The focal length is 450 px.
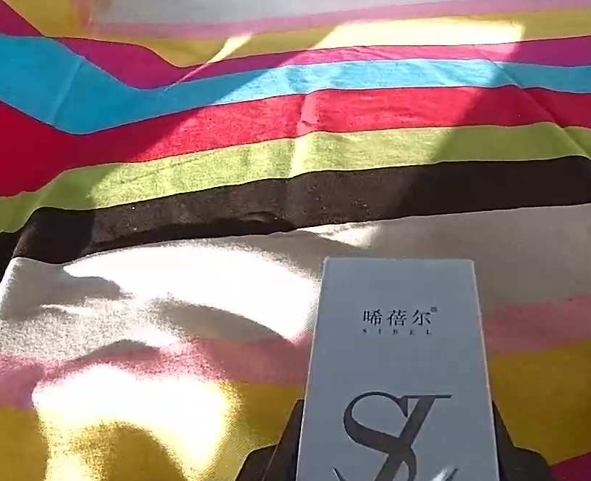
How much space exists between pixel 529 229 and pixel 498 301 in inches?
2.25

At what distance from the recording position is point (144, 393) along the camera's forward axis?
17.5 cm

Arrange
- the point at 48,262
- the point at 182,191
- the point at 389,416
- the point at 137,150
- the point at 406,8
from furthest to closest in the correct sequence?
1. the point at 406,8
2. the point at 137,150
3. the point at 182,191
4. the point at 48,262
5. the point at 389,416

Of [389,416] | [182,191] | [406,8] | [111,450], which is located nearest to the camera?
[389,416]

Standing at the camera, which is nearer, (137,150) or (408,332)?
(408,332)

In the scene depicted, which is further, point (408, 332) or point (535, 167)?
point (535, 167)

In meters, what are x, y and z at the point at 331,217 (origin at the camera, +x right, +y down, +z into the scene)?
(0.019, -0.012, 0.240)

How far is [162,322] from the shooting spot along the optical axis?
202 mm

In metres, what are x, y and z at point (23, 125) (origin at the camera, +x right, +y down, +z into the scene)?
(-0.217, -0.093, 0.297)

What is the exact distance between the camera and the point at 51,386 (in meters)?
0.18

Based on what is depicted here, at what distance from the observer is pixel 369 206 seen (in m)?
0.24

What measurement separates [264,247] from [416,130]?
0.468ft

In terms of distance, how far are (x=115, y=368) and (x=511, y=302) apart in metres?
0.18

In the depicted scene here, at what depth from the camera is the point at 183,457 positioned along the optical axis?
152 millimetres

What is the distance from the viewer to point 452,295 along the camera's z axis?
0.12 m

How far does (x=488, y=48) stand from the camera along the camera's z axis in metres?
0.41

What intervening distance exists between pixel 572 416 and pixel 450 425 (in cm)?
9.4

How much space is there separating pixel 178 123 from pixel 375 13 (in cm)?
25.8

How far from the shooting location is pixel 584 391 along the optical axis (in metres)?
0.15

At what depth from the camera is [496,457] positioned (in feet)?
0.27

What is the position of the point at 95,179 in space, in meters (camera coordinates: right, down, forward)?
(-0.144, -0.045, 0.295)

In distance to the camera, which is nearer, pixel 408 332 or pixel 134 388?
pixel 408 332

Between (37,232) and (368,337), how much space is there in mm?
240
